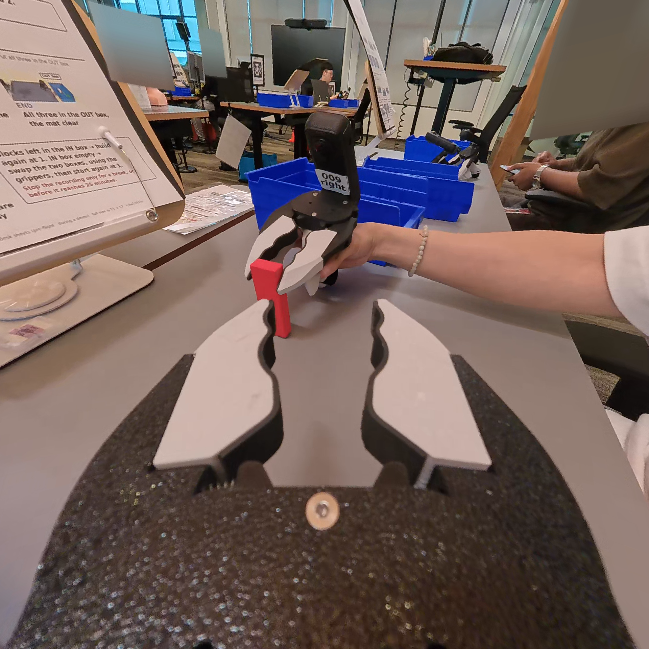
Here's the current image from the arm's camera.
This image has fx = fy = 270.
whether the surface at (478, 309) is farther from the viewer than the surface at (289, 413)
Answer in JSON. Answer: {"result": true}
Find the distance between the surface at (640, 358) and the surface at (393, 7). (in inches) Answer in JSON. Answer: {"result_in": 291.5}
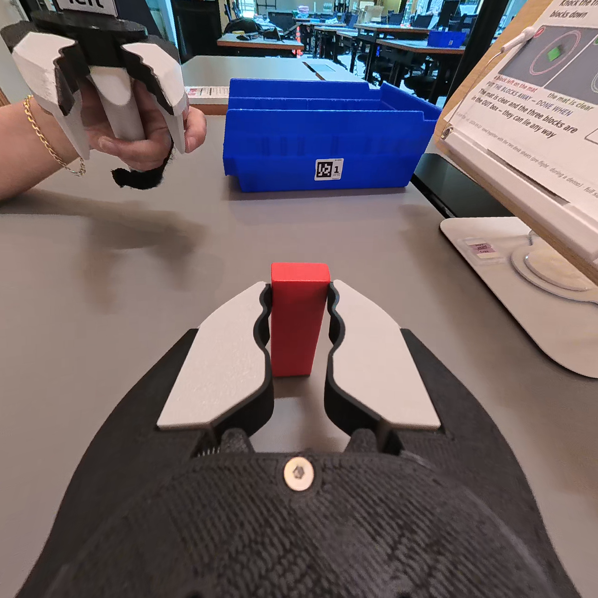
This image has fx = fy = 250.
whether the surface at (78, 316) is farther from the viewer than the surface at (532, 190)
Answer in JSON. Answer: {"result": true}
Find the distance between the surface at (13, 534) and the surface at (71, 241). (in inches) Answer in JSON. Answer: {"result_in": 10.5}
